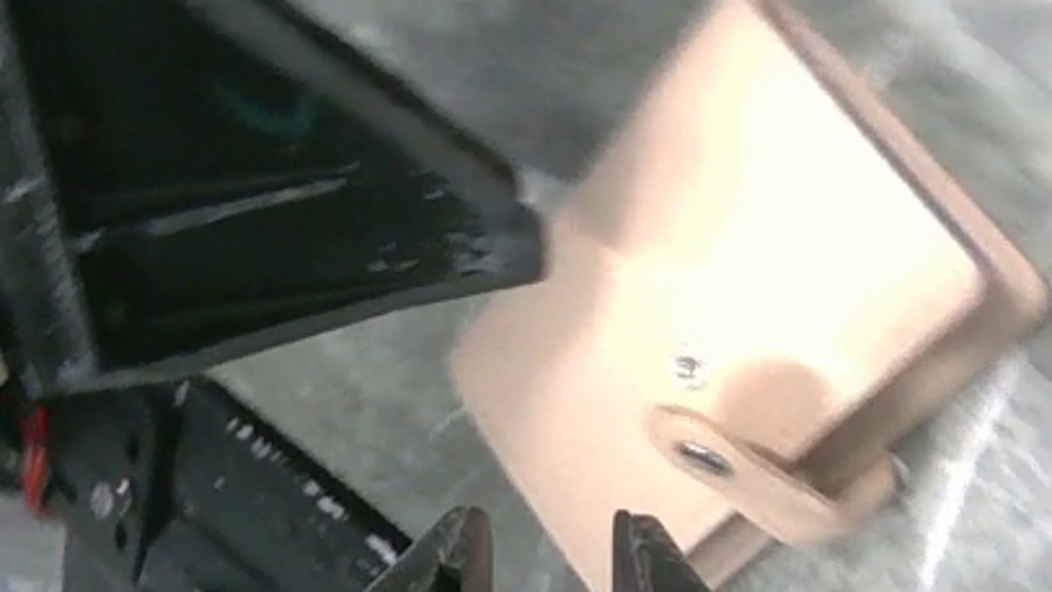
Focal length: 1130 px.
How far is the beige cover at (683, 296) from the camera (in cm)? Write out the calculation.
Real span ≈ 8.2 cm
Edge pixels: (566, 199), (896, 473)
Span in pixels = √((896 − 566)² + (473 − 199)²) = 429 px
Depth = focal length × real span / span in pixels = 1130 × 8.2 / 429 = 21.6 cm
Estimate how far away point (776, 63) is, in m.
0.196
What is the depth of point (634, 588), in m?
0.112
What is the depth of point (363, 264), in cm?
19.0
